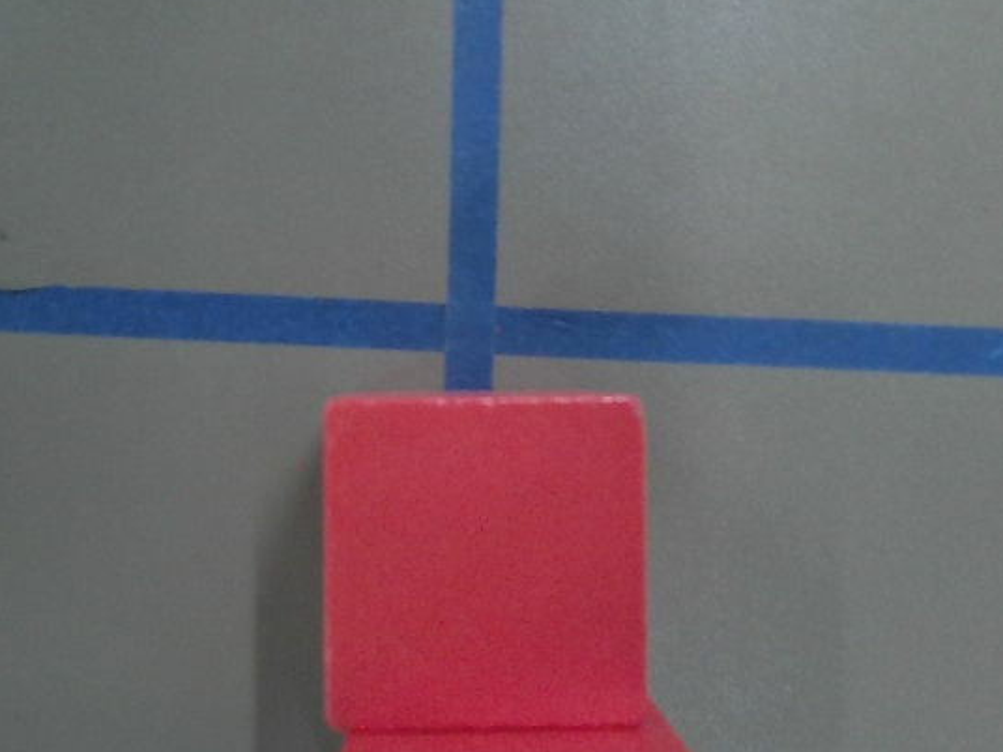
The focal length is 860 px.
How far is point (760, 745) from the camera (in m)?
0.183
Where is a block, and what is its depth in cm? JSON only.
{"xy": [487, 513], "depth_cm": 13.5}
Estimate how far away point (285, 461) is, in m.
0.181
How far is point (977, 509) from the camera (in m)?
0.182
